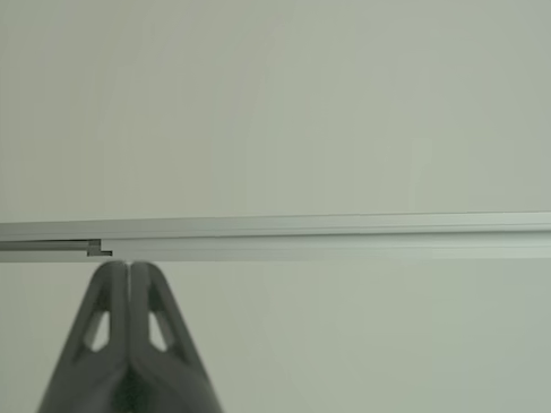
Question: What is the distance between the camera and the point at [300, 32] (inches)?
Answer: 23.2 inches

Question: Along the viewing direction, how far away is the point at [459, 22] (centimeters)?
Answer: 61.8 centimeters

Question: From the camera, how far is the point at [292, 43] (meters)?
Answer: 0.591 meters

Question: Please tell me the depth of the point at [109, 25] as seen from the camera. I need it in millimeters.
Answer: 543 millimeters

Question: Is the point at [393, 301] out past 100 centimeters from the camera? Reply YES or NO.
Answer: NO

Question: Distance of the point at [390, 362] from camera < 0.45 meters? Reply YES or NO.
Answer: NO

